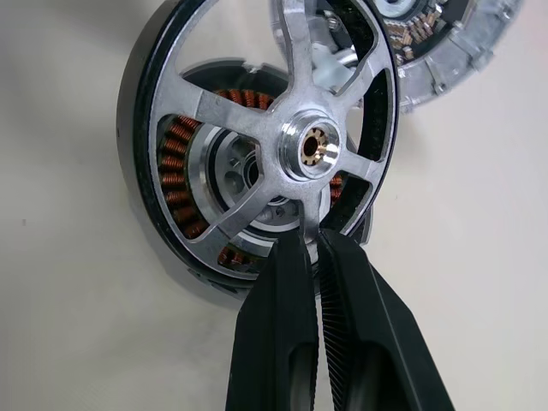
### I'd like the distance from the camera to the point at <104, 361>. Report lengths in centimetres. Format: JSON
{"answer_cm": 10.6}

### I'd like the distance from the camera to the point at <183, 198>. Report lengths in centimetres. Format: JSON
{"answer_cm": 10.4}

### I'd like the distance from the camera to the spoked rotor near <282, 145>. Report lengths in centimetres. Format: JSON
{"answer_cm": 8.5}

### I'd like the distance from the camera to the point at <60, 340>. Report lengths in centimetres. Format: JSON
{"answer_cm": 10.2}

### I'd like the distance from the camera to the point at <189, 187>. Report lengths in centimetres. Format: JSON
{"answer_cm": 10.8}

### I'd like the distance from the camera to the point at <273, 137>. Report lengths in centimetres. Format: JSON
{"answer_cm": 8.4}

